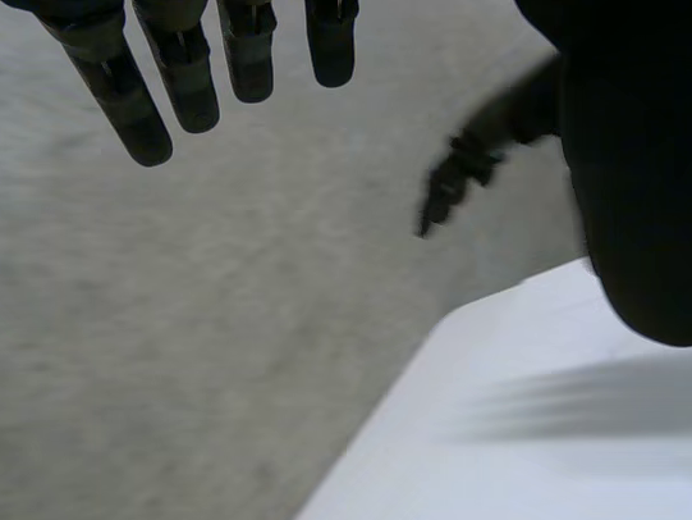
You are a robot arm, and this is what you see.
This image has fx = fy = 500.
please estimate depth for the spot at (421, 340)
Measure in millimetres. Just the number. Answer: 877
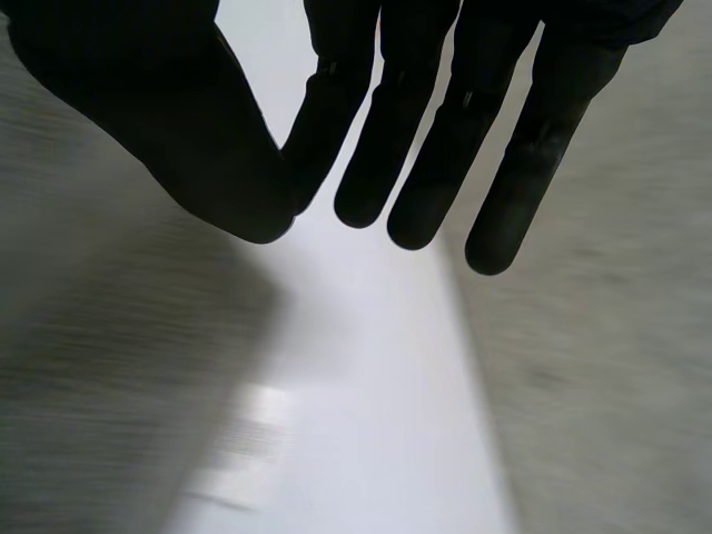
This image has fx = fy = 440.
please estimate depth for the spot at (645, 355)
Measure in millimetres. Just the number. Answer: 414
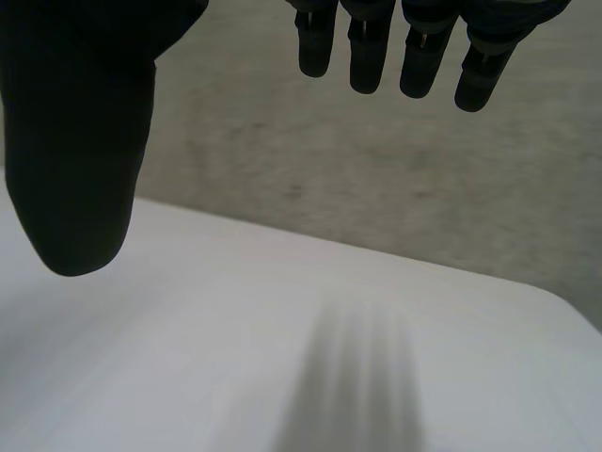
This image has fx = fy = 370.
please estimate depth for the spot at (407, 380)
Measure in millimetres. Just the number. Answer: 315
